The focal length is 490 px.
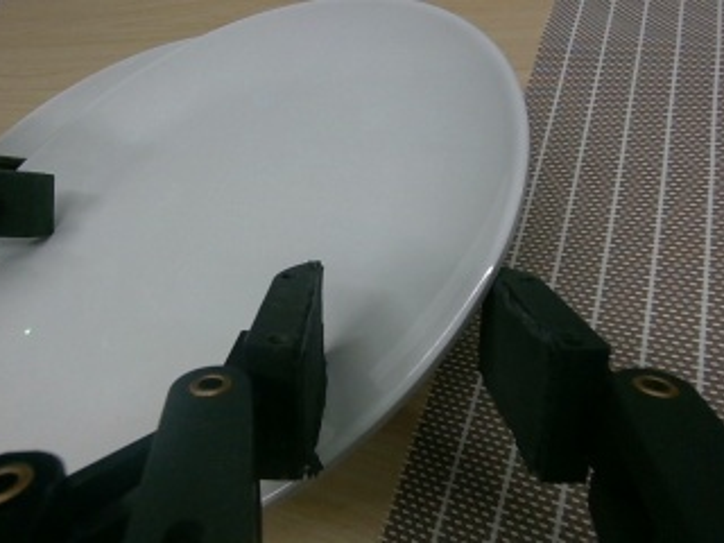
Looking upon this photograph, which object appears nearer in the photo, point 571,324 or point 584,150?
point 571,324

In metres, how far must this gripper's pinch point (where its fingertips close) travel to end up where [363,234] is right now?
0.019

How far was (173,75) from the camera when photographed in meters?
0.194

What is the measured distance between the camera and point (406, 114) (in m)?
0.134

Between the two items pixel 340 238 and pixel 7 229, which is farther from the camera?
pixel 7 229

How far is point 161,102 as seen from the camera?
193 mm

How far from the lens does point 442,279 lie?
95mm

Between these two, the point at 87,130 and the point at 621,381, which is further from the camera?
the point at 87,130

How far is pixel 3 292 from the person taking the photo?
16.6cm

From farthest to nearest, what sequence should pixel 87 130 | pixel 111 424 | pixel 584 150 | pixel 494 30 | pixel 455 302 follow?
pixel 494 30 > pixel 87 130 > pixel 584 150 > pixel 111 424 > pixel 455 302

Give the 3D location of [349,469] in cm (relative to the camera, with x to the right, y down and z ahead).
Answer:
(-0.3, 5.3, 13.2)

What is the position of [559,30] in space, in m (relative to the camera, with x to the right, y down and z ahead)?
(0.085, -0.103, 0.210)

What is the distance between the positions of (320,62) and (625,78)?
115 millimetres

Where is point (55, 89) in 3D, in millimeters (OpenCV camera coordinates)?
(-198, -117, 314)

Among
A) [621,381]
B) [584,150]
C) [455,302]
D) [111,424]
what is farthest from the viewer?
[584,150]

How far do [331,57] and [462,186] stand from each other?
0.090 meters

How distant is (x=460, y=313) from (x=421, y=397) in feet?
0.190

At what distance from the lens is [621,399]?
2.57 inches

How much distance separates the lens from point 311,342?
2.97 inches

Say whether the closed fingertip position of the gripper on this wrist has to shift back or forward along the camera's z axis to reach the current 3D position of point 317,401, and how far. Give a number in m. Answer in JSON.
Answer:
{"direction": "back", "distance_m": 0.031}

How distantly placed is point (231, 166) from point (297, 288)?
0.326ft

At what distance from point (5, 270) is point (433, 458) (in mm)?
158

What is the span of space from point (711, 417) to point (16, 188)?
202 mm

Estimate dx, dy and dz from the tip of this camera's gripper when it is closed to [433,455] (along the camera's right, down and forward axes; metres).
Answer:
(0.010, 0.042, 0.016)

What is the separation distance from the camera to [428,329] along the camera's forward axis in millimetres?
90

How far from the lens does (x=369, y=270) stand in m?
0.108

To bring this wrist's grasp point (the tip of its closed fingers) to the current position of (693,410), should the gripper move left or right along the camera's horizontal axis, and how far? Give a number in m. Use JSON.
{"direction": "right", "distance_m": 0.034}
